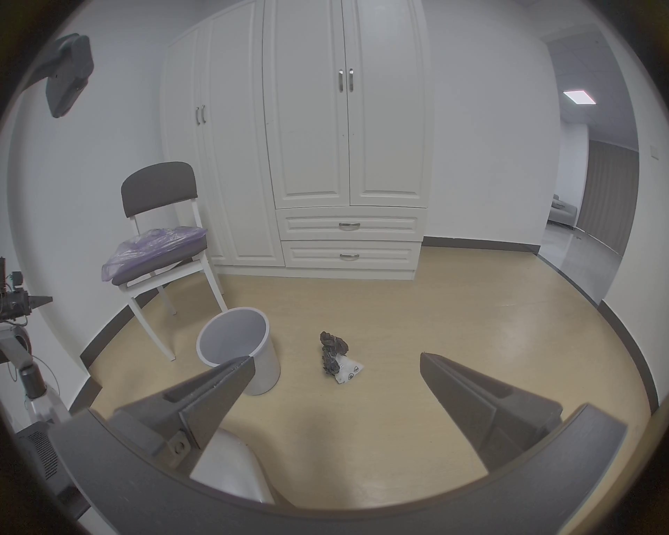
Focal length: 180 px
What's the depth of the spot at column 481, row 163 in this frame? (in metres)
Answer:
1.067 metres
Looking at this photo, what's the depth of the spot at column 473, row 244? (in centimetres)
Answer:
140.3 centimetres
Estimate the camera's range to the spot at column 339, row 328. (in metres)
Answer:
0.776 metres
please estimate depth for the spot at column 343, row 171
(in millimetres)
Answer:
794 millimetres
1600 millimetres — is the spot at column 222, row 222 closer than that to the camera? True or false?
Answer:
true
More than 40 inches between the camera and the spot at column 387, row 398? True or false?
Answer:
false
